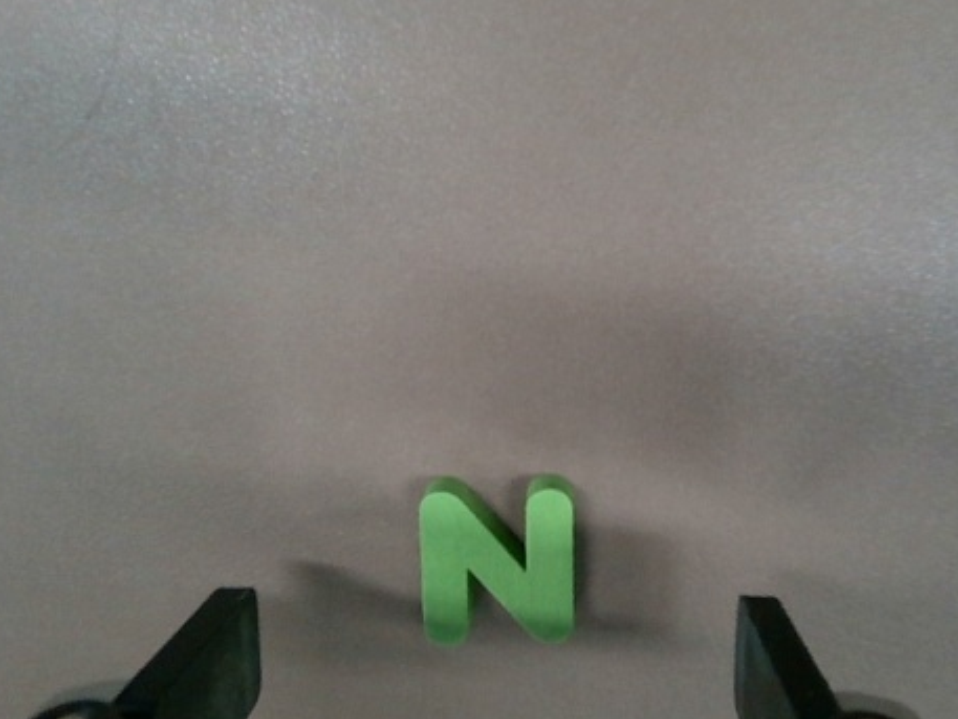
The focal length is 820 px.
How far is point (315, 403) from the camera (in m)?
0.160
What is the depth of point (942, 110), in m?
0.154
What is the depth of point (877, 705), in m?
0.167
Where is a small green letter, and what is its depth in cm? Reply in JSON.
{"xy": [470, 546], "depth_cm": 15.6}
